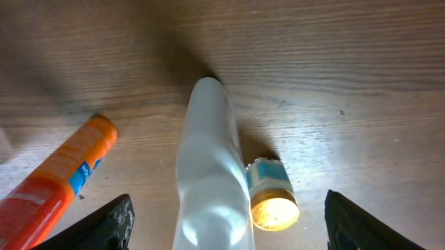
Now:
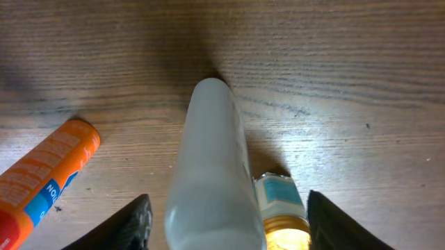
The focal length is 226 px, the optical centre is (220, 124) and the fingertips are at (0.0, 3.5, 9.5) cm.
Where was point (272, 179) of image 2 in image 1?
[263, 162]
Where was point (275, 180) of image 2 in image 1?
[266, 163]
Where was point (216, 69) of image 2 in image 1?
[211, 70]
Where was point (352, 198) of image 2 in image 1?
[336, 178]
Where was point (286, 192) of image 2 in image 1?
[275, 171]
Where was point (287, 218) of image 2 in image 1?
[275, 190]
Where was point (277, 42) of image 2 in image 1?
[259, 46]
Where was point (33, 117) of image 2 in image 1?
[62, 116]
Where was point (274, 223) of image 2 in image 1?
[264, 195]
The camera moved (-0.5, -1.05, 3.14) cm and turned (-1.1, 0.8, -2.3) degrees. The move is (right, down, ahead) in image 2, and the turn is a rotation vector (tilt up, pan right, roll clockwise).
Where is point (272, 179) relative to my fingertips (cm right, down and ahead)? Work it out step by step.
Same point in image 1: (263, 162)
Lens distortion: small
Corrected for the turn = (263, 162) rotated by (1.1, -0.8, 2.3) degrees = (258, 159)
Shift in y = 159 - 179 = -20 px
Pixels from centre = 159 - 124 = 35 px
Depth = (focal length * move down - pixels from centre * move ahead) / shift = (226 * (-1.05) - 35 * 3.14) / (-20) = (-237.3 - 109.9) / (-20) = -347.2 / (-20) = 17.4 cm
Right of the camera = (x - centre x) * depth / focal length = (272 - 220) * 17.4 / 226 = 4.0 cm
Down from the camera = (y - centre y) * depth / focal length = (179 - 124) * 17.4 / 226 = 4.2 cm
From the fingertips = (right, down, depth) - fingertips = (4.0, 4.2, 17.4) - (0.0, 3.5, 9.5) = (4.0, 0.7, 7.9) cm
Between the fingers? no
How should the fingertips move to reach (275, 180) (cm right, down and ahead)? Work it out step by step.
Same point in image 1: (266, 163)
Lens distortion: small
Corrected for the turn = (266, 163) rotated by (1.1, -0.8, 2.3) degrees = (261, 160)
Shift in y = 160 - 180 = -20 px
Pixels from centre = 160 - 124 = 36 px
Depth = (focal length * move down - pixels from centre * move ahead) / shift = (226 * (-1.05) - 36 * 3.14) / (-20) = (-237.3 - 113.04) / (-20) = -350.34 / (-20) = 17.5 cm
Right of the camera = (x - centre x) * depth / focal length = (275 - 220) * 17.5 / 226 = 4.3 cm
Down from the camera = (y - centre y) * depth / focal length = (180 - 124) * 17.5 / 226 = 4.3 cm
From the fingertips = (right, down, depth) - fingertips = (4.3, 4.3, 17.5) - (0.0, 3.5, 9.5) = (4.3, 0.8, 8.0) cm
Between the fingers? no
